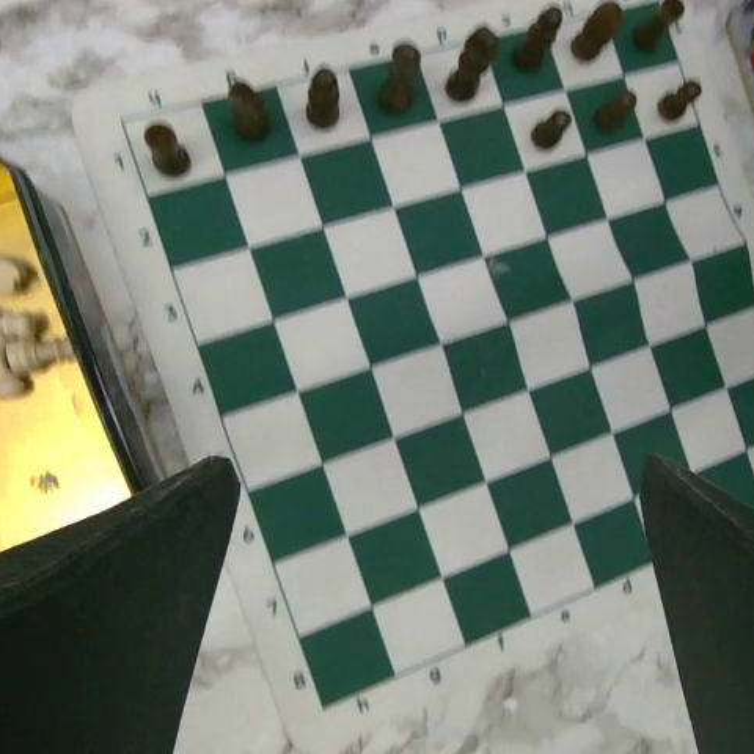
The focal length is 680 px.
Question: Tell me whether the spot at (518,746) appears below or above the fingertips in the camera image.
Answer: below

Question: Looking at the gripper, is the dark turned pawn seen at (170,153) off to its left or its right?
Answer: left

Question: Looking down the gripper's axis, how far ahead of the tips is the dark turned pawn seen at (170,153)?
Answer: 7.7 in

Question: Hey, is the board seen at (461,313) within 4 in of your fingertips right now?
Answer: no

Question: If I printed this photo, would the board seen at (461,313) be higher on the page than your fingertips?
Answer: yes

